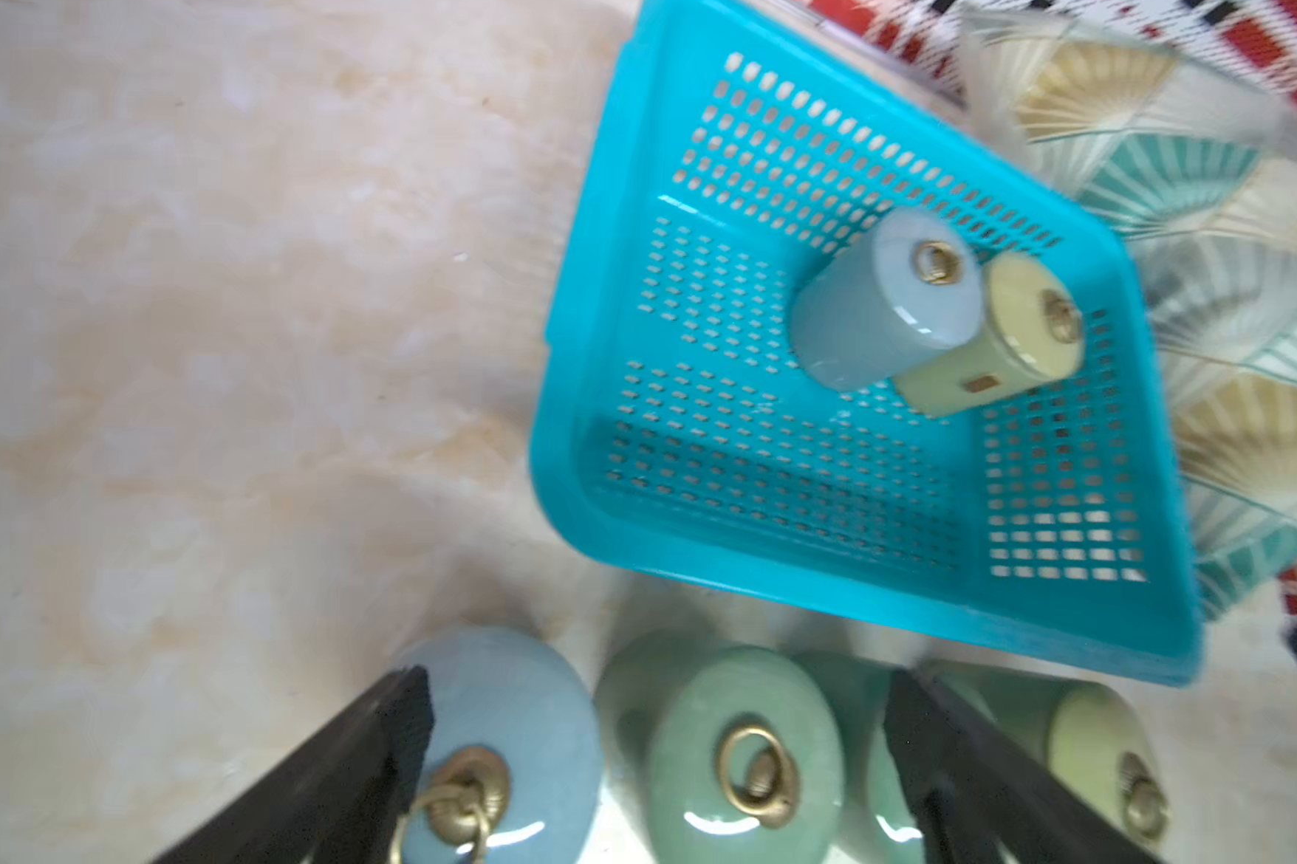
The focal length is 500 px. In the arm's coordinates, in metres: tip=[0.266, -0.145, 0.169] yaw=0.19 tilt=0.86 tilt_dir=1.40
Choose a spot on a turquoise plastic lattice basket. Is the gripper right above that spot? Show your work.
Turquoise plastic lattice basket: at (995, 526)
Spot straight below the gripper: (567, 654)
Offset right in the image ~ 0.313 m
Offset up in the image ~ 0.057 m
Image right, in the arm's axes = (cos(yaw), sin(yaw)) = (cos(0.19), sin(0.19)) = (0.982, 0.189)
Image up, in the arm's axes = (-sin(yaw), cos(yaw)) = (-0.189, 0.982)
Move = offset right * image right + offset up * image up = 0.313 * (0.982, 0.189) + 0.057 * (-0.189, 0.982) = (0.297, 0.115) m
Target = tip + move = (0.266, -0.145) + (0.297, 0.115) = (0.563, -0.030) m
Length of the move = sqrt(0.297**2 + 0.115**2) = 0.318 m
Lined up (within 0.02 m)? 0.318 >= 0.02, so no
